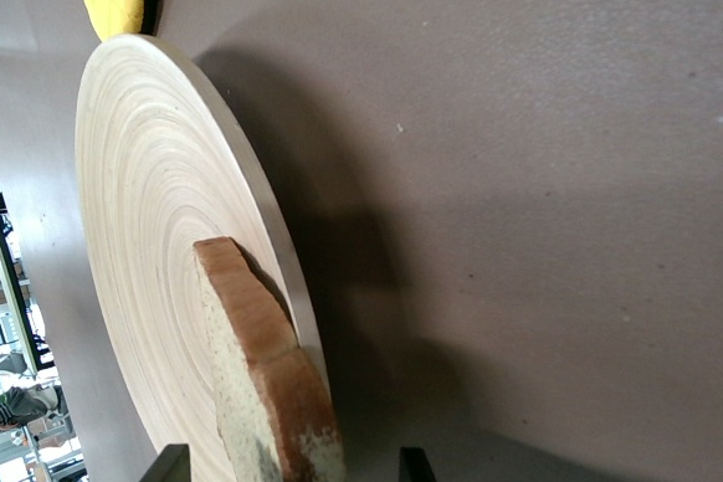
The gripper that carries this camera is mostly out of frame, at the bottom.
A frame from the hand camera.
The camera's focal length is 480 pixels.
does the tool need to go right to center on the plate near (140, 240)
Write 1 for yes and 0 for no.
0
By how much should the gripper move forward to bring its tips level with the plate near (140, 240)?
About 0.181 metres along the axis.
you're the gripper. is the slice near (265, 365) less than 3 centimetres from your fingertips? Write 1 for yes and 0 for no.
0
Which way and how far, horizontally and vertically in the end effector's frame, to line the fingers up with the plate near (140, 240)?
You'd move 0.118 metres left and 0.075 metres up.
